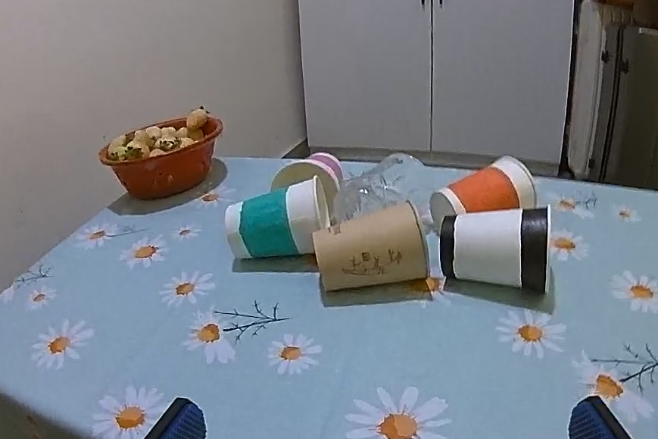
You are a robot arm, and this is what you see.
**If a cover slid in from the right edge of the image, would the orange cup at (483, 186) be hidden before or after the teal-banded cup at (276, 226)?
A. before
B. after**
A

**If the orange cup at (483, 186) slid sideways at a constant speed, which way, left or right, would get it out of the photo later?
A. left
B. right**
A

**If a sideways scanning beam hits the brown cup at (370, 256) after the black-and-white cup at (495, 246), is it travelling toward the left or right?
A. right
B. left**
B

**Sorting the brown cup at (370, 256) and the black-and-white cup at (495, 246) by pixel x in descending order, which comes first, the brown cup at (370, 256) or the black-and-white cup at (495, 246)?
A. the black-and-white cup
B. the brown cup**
A

